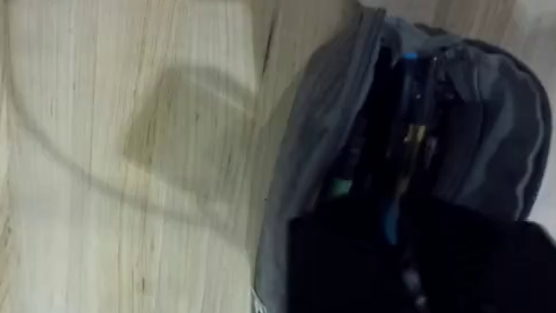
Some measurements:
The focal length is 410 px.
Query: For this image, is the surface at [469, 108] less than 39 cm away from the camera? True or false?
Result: true
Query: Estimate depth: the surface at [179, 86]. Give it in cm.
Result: about 23.8 cm
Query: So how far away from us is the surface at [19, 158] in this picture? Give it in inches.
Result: about 9.6 in
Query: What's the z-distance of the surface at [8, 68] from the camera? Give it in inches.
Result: about 9.0 in
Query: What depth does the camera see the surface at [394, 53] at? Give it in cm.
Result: about 22.1 cm
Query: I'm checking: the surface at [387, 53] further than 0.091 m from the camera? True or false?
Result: true
